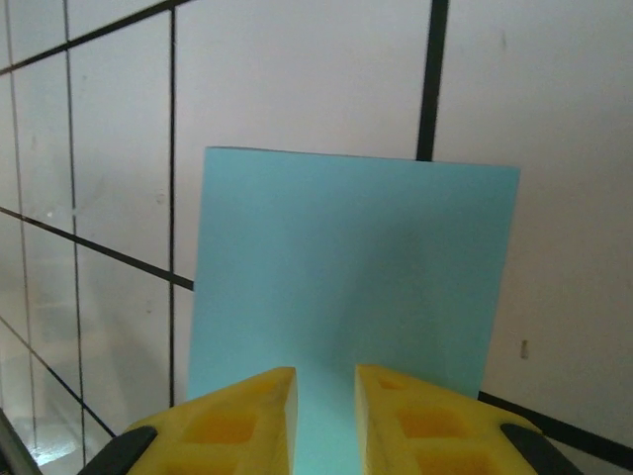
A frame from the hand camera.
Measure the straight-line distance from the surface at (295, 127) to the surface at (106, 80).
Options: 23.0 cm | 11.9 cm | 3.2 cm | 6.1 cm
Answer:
11.9 cm
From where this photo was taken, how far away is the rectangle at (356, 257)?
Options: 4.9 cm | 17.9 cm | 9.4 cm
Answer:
9.4 cm
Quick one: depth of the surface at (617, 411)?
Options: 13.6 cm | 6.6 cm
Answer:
6.6 cm
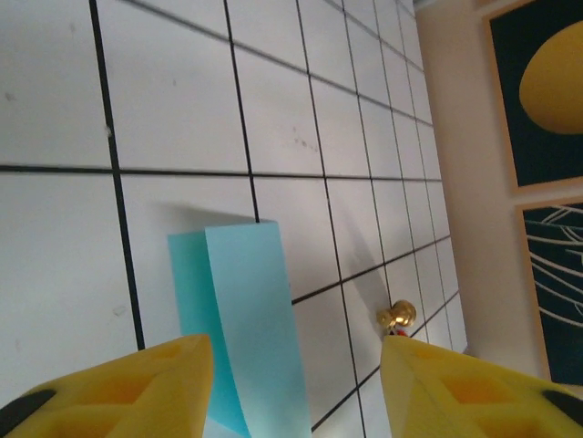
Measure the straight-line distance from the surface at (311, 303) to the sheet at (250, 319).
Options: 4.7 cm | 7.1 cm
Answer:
7.1 cm
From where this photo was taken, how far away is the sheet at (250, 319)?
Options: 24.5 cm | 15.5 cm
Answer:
24.5 cm
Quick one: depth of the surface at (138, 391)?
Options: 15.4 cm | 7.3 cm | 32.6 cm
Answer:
7.3 cm
